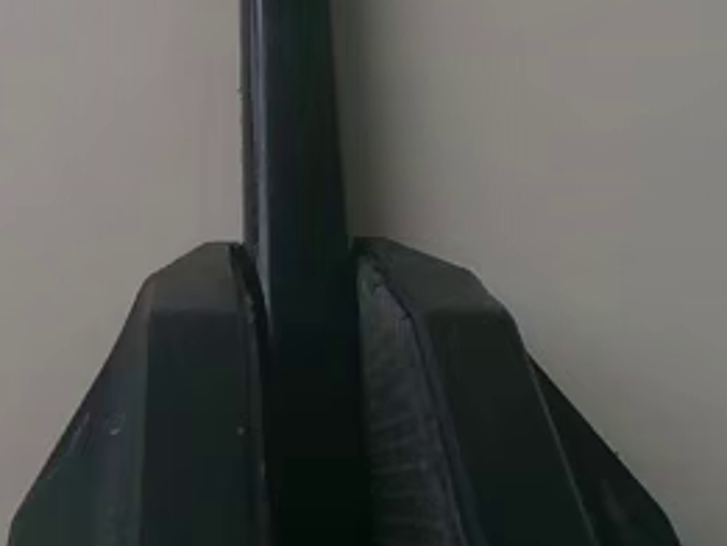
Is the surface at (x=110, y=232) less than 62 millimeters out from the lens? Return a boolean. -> false
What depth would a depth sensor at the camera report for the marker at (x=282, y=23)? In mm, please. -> Its depth is about 104 millimeters.
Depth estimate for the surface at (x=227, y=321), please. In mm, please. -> 75 millimeters or so.
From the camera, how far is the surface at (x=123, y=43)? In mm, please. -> Depth: 111 millimeters.
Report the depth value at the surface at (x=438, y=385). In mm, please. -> Depth: 72 millimeters.
